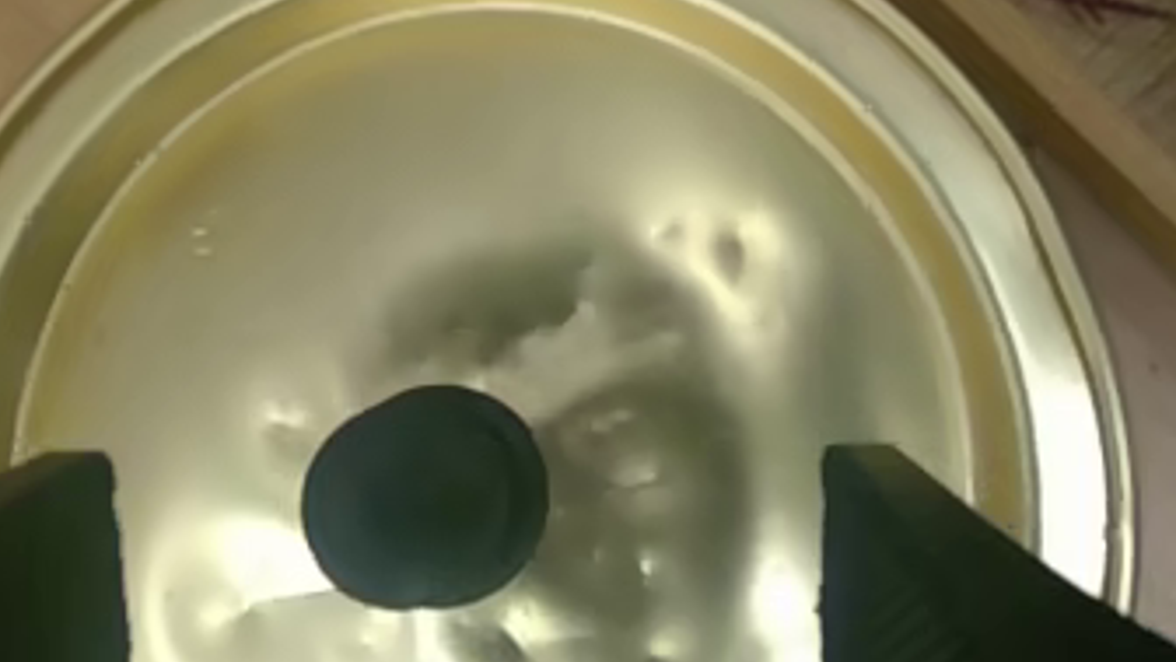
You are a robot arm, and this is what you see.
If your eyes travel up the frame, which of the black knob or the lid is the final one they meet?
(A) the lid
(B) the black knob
A
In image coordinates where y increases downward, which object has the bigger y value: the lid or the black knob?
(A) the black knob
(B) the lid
A
